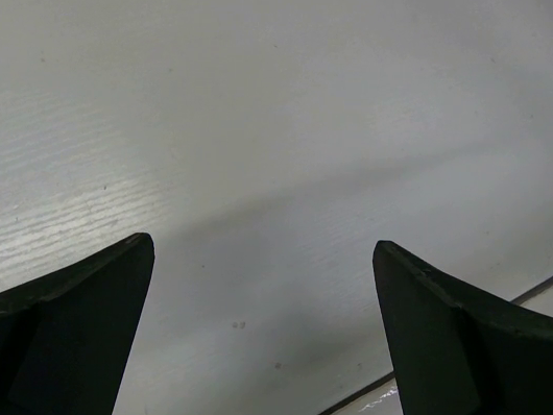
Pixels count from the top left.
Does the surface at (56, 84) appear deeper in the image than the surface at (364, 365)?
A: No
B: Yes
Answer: A: No
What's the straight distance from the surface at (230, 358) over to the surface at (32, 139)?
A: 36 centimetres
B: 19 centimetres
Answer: B: 19 centimetres
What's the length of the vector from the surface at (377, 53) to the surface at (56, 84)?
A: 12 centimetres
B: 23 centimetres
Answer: B: 23 centimetres
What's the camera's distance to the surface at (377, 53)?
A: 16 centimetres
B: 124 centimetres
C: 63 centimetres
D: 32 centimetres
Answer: D: 32 centimetres
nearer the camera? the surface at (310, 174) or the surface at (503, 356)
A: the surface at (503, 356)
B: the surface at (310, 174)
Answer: A: the surface at (503, 356)
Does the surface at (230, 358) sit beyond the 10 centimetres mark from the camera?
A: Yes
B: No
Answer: A: Yes
